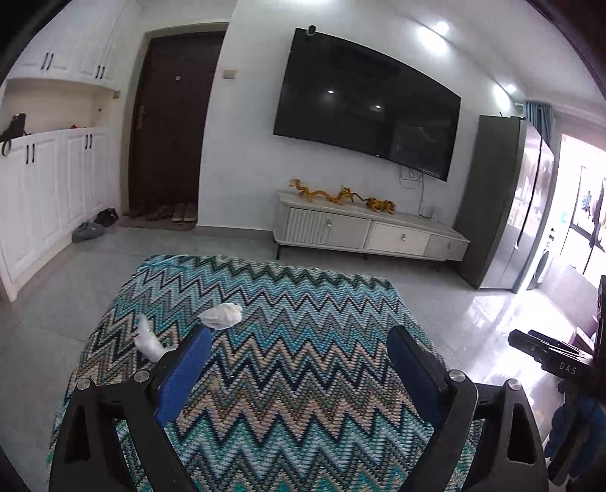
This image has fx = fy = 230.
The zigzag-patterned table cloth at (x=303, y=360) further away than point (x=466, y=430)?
yes

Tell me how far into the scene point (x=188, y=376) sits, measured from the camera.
Roughly 0.079 m.

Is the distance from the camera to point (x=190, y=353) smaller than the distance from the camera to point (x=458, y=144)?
yes

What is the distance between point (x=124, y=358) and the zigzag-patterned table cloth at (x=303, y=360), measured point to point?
The distance is about 0.261 m.

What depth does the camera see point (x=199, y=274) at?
It's 0.453 m away.

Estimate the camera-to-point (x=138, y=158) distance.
Roughly 1.797 m.

